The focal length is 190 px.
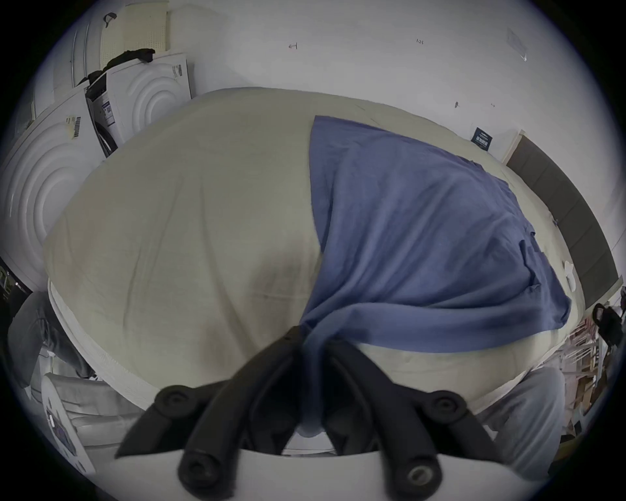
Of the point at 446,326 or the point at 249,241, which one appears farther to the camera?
the point at 249,241

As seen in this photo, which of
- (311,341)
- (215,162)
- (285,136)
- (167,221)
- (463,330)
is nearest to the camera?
(311,341)

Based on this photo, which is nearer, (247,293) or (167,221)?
(247,293)

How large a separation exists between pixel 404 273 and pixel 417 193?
0.138 meters

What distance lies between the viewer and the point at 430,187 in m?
0.234

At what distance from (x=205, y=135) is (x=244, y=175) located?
0.688ft

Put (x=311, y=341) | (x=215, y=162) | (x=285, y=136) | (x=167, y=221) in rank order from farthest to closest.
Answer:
1. (x=285, y=136)
2. (x=215, y=162)
3. (x=167, y=221)
4. (x=311, y=341)

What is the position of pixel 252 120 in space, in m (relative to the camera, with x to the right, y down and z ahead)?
(-0.142, -0.303, 0.345)

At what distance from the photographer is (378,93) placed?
2.383 ft

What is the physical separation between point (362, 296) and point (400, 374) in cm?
7.2

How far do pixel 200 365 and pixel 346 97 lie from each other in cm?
100.5

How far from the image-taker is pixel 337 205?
198 millimetres

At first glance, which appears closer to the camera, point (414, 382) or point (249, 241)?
point (414, 382)

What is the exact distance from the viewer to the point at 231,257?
156 mm

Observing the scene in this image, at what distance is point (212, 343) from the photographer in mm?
115

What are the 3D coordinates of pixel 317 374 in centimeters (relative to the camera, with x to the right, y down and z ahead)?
(0.2, 6.5, 8.4)

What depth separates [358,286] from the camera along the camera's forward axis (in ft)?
0.483

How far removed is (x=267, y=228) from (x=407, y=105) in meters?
1.141

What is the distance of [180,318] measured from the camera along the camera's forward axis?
12.0 cm

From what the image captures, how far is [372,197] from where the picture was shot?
21.4 cm

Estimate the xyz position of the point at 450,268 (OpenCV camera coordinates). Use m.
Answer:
(0.145, 0.018, 0.160)

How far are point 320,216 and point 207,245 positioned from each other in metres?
0.118

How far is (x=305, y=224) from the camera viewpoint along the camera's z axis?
0.602 ft
